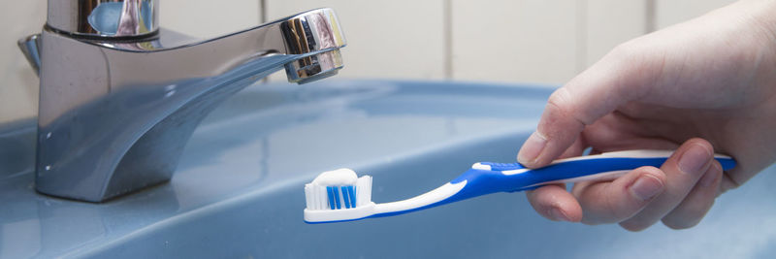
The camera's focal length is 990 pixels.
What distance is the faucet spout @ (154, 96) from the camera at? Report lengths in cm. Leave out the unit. 42.3
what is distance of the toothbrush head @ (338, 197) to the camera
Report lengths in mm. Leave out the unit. 423
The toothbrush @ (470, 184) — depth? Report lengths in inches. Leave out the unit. 17.6
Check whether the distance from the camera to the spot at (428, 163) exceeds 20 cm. yep
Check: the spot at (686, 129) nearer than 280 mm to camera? nope
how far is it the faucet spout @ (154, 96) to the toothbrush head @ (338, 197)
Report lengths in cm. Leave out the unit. 9.0
